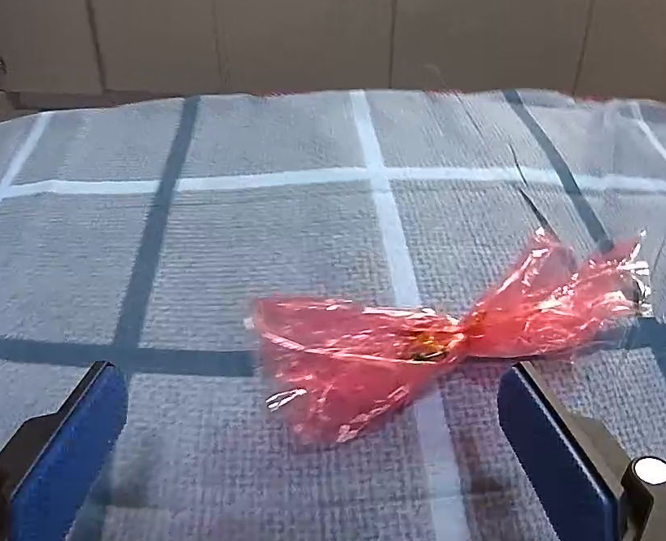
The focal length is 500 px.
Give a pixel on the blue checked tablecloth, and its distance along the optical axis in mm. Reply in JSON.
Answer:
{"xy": [229, 251], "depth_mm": 207}

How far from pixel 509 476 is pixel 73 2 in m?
1.428

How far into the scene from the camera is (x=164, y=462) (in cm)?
14.0

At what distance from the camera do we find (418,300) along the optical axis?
0.185m

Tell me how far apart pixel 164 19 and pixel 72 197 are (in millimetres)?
1069

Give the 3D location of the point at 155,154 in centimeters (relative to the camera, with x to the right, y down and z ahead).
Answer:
(-9.7, -6.3, 25.7)

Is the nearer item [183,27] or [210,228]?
[210,228]

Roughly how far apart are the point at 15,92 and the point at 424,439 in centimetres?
170.3

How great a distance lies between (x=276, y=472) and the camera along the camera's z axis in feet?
0.458

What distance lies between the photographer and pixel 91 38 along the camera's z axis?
115.1cm

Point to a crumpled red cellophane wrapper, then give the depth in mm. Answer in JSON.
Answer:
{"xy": [440, 341], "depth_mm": 162}

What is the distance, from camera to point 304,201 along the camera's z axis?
0.228 meters

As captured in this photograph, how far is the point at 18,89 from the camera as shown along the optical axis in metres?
1.319

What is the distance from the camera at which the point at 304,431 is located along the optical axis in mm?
149

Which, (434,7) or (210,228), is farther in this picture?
(434,7)

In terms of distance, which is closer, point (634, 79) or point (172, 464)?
point (172, 464)

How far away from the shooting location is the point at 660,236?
0.218 m

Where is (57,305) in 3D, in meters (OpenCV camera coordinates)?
(-0.112, 0.016, 0.183)

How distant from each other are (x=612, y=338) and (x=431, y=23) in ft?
3.166
